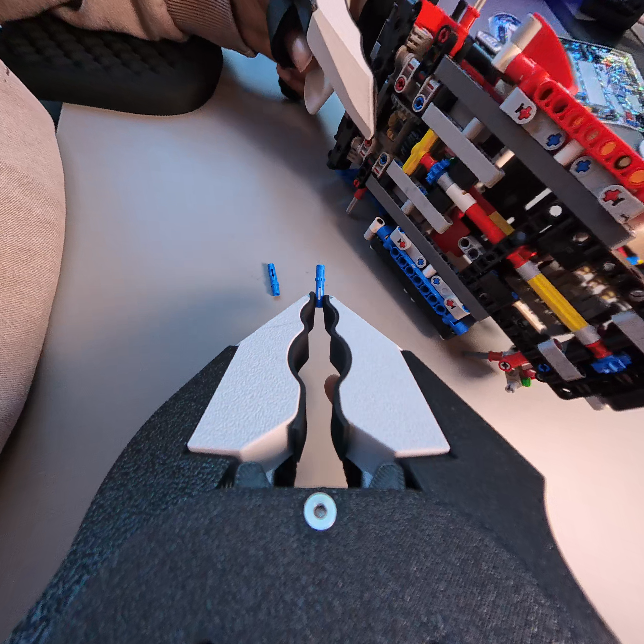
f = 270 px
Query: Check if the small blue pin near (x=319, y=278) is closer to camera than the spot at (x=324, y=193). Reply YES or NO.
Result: YES
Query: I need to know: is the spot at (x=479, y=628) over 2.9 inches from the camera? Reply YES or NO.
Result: NO
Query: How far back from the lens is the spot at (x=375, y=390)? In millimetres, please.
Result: Close to 79 millimetres.
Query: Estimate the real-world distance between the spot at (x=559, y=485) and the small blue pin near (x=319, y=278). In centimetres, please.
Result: approx 19.4 centimetres
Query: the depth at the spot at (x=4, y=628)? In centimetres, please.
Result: That's 12.0 centimetres.
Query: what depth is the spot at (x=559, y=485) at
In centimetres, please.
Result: It's about 16.6 centimetres away.
